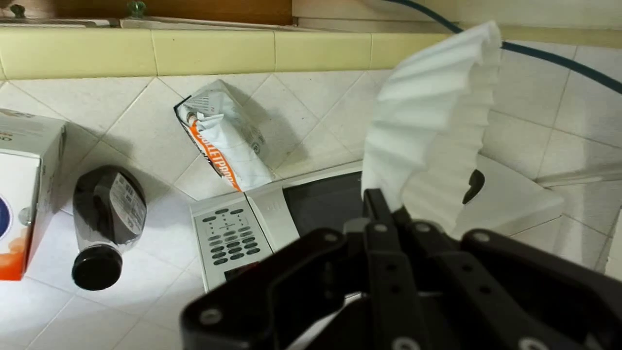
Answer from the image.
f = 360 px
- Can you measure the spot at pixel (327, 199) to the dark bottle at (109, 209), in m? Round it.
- 0.27 m
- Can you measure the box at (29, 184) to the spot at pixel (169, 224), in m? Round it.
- 0.23 m
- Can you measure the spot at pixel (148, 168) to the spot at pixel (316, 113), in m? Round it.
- 0.26 m
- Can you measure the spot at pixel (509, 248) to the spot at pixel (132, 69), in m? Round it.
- 0.46 m
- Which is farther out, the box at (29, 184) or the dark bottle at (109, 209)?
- The dark bottle
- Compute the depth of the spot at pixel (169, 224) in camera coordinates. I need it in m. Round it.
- 0.54 m
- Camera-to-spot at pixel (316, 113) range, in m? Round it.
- 0.56 m
